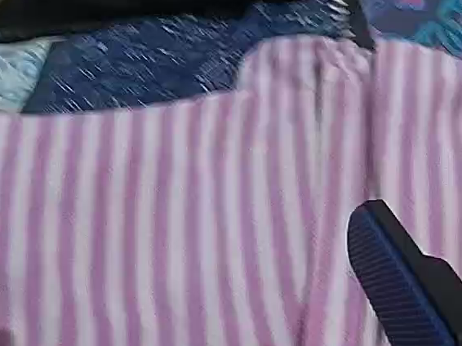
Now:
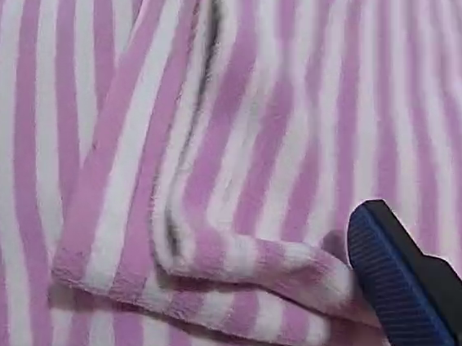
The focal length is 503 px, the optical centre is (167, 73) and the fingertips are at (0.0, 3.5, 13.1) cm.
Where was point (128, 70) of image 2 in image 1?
[317, 307]
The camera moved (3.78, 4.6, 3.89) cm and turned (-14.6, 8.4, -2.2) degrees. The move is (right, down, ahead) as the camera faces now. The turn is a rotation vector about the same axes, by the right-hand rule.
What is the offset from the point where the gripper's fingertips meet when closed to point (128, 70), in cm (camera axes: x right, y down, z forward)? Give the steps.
Match in image 1: (317, 307)
Lens distortion: too large to triangulate
Depth ~ 14.7 cm
Right of the camera = (x - centre x) * depth / focal length = (128 - 167) * 14.7 / 503 = -1.1 cm
Down from the camera = (y - centre y) * depth / focal length = (70 - 73) * 14.7 / 503 = -0.1 cm
Offset = (right, down, depth) - fingertips = (-1.1, -0.1, 14.7) - (0.0, 3.5, 13.1) = (-1.1, -3.6, 1.6) cm
Between the fingers? no
